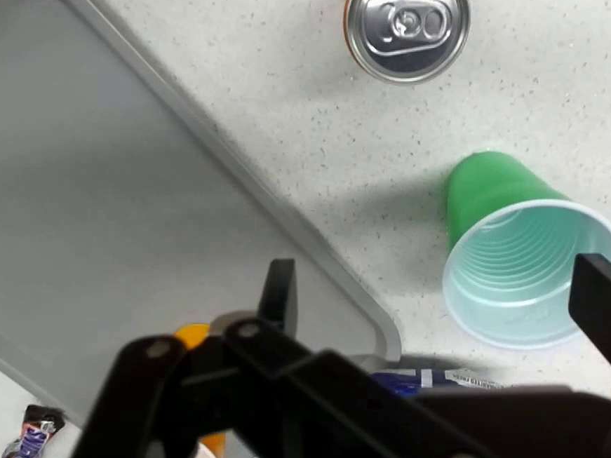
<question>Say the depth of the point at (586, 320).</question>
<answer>148 millimetres</answer>
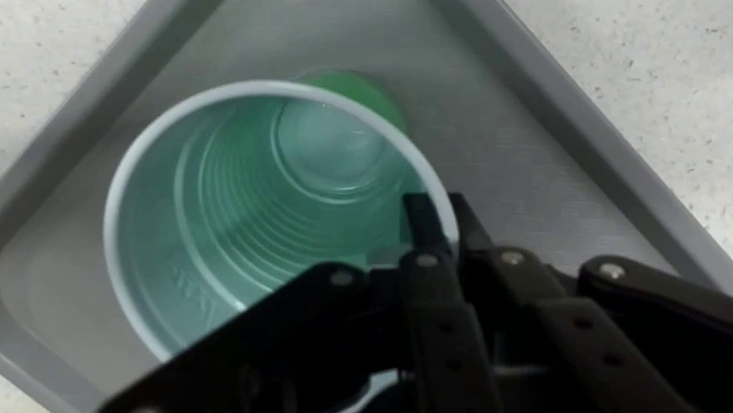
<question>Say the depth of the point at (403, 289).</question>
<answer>116 millimetres</answer>
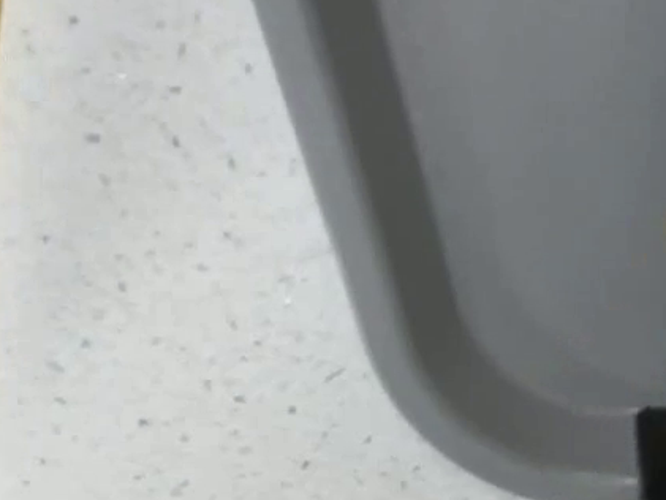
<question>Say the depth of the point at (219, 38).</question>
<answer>265 millimetres</answer>
